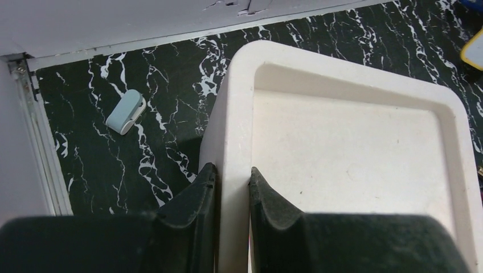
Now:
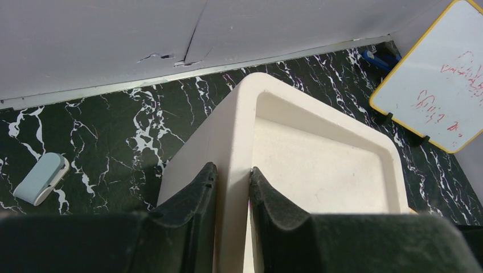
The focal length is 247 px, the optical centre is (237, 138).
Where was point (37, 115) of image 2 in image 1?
[121, 60]
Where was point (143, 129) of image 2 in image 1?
[208, 75]
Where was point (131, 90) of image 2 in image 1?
[198, 39]
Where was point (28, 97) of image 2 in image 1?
[114, 45]
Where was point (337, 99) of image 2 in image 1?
[417, 51]
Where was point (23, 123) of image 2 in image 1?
[111, 67]
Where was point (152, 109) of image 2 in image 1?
[217, 57]
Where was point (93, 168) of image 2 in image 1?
[165, 108]
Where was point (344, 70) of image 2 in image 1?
[431, 17]
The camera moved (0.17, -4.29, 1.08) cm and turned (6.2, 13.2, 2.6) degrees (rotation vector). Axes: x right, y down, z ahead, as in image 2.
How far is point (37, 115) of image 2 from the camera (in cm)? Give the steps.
In image 1: (121, 60)
Lens distortion: small
With the camera's turn undone = (121, 60) rotated by (-6.2, -13.2, -2.6) degrees = (43, 86)
Parallax in y = 86 − 115 = -29 px
Pixels from centre = 86 − 138 = -52 px
Depth = (focal length × move down − pixels from centre × move ahead) ÷ parallax = (247 × (-4.29) − (-52) × 1.08) ÷ (-29) = (-1059.63 − (-56.16)) ÷ (-29) = -1003.47 ÷ (-29) = 34.6 cm
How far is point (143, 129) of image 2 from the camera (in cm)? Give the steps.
In image 1: (208, 75)
Lens distortion: small
With the camera's turn undone = (208, 75) rotated by (-6.2, -13.2, -2.6) degrees = (147, 103)
Parallax in y = 103 − 129 = -26 px
Pixels from centre = 103 − 138 = -35 px
Depth = (focal length × move down − pixels from centre × move ahead) ÷ parallax = (247 × (-4.29) − (-35) × 1.08) ÷ (-26) = (-1059.63 − (-37.8)) ÷ (-26) = -1021.83 ÷ (-26) = 39.3 cm
